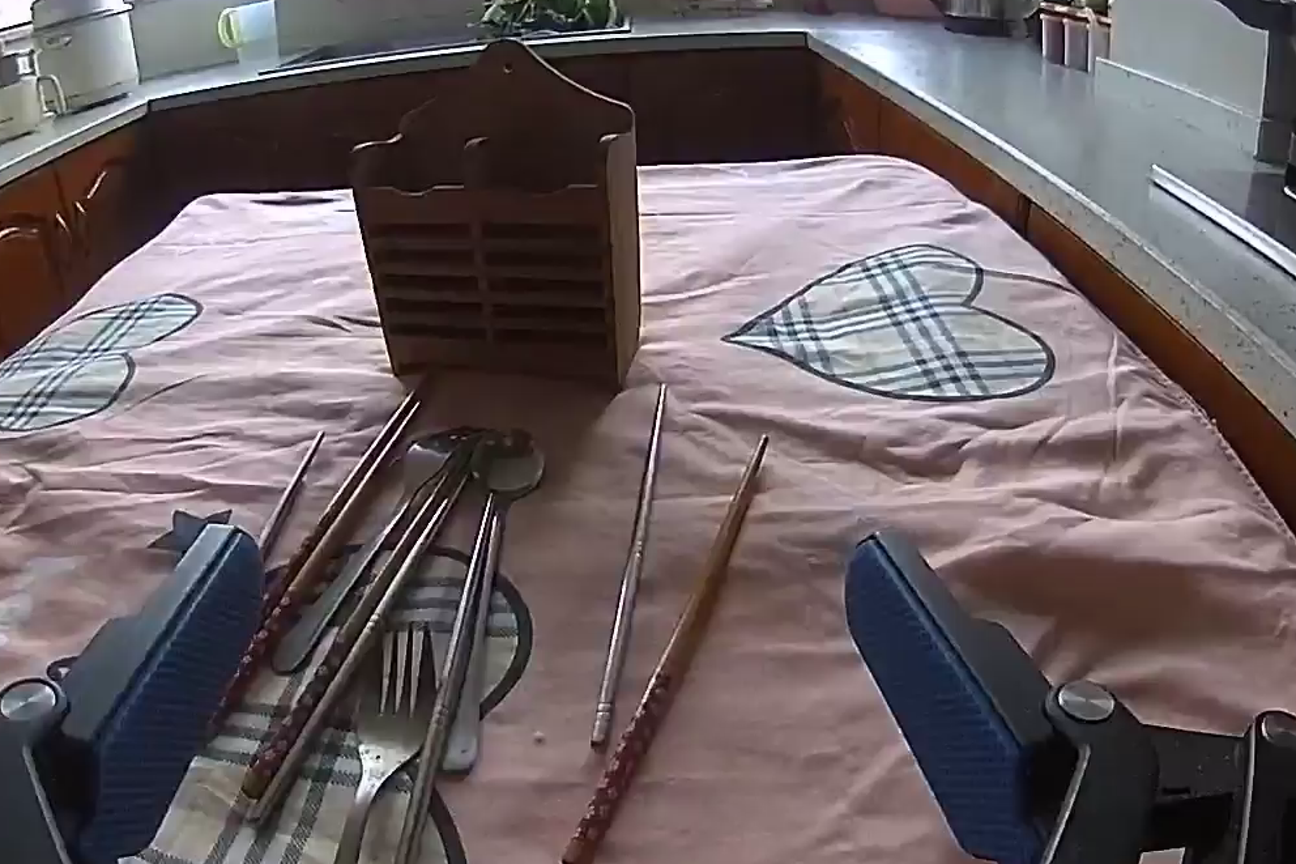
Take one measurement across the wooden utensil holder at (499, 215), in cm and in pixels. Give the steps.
Physical span ≈ 18.9 cm
Edges: (493, 44), (498, 370)
Span in pixels = √((498 - 493)² + (370 - 44)²) = 326 px
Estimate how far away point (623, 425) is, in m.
0.408
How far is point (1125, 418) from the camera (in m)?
0.333
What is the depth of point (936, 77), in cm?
95.2
